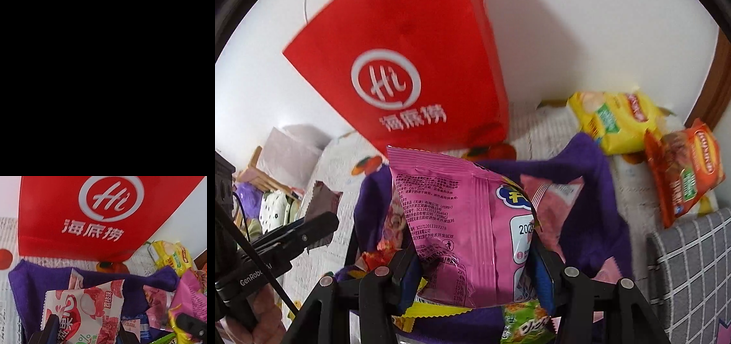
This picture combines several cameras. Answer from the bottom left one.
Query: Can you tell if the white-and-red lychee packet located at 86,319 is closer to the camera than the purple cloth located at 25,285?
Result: yes
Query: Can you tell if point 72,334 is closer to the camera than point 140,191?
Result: yes
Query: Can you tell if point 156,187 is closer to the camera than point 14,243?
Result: yes
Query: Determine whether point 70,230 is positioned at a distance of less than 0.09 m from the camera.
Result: no
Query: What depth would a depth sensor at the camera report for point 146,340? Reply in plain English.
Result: That's 0.237 m.
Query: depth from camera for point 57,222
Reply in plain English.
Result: Looks like 0.209 m.
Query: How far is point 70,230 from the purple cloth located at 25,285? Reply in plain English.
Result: They're about 0.103 m apart.
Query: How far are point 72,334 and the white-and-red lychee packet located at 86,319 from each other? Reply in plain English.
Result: It comes to 0.016 m.
